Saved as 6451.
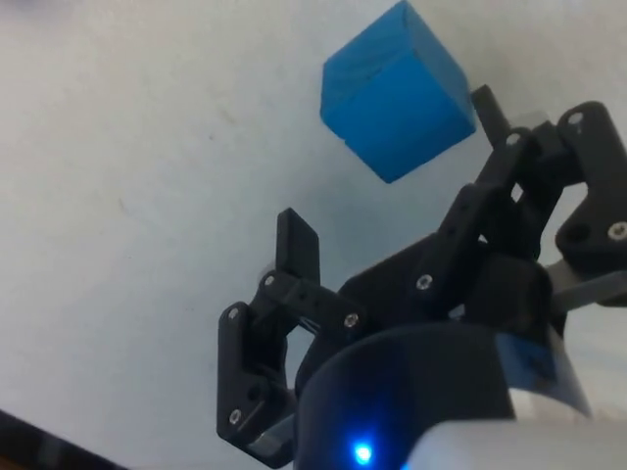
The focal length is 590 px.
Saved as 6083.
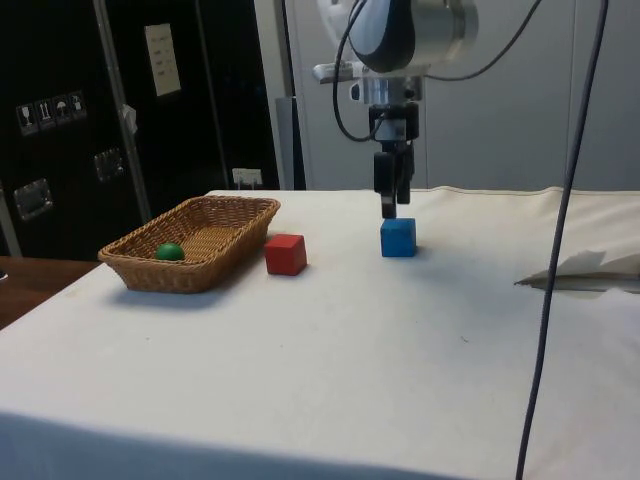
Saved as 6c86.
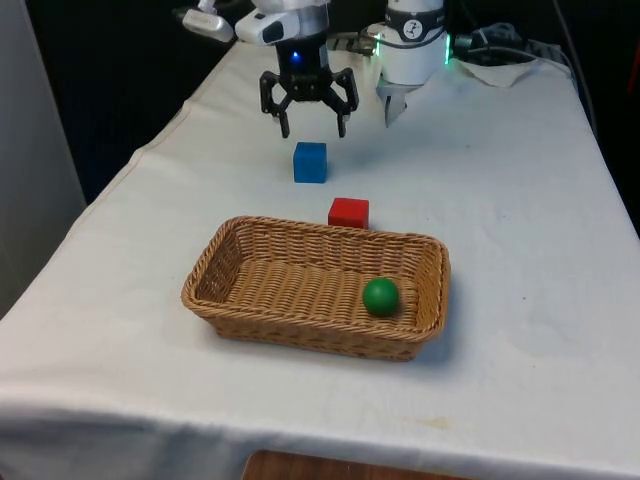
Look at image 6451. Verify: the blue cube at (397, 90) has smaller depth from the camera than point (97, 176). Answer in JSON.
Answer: {"estimate": true}
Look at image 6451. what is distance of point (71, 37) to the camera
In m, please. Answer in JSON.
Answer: {"estimate_m": 0.291}
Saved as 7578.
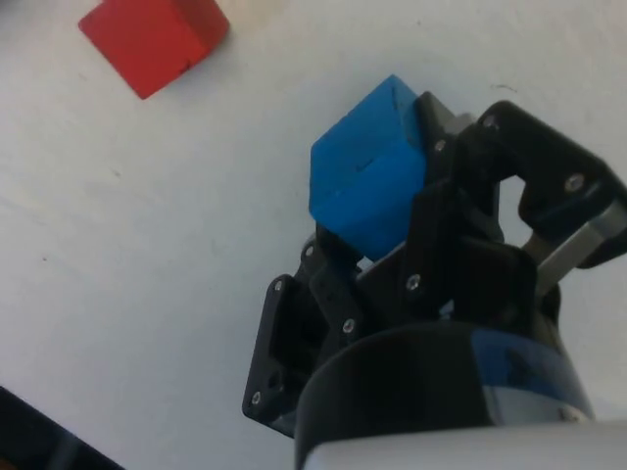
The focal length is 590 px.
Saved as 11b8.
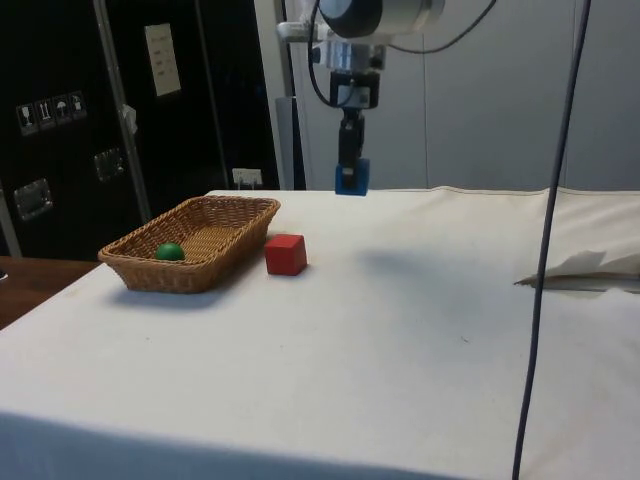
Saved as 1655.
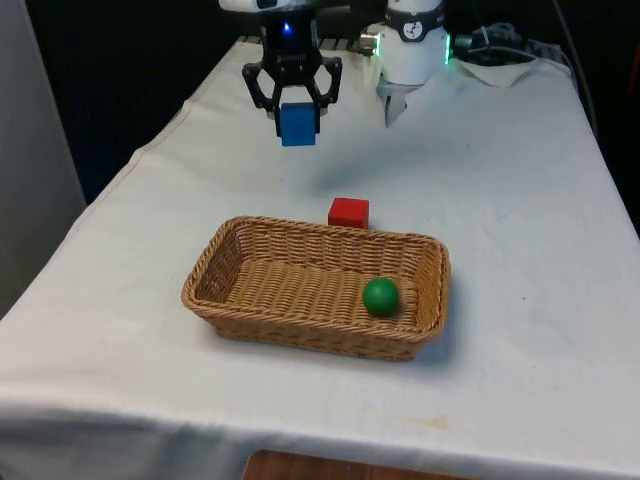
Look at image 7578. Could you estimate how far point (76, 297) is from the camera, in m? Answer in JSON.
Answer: {"estimate_m": 0.495}
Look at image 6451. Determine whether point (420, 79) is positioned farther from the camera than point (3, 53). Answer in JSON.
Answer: {"estimate": false}
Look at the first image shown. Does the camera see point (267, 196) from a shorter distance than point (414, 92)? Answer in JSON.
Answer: {"estimate": false}
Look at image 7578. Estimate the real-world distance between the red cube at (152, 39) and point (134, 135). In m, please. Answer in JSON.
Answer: {"estimate_m": 0.104}
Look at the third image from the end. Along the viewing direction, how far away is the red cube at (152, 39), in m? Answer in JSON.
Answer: {"estimate_m": 0.300}
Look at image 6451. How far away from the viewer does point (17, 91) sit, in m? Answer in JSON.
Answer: {"estimate_m": 0.314}
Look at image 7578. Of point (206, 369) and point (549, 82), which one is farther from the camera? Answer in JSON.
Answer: {"estimate": "point (206, 369)"}
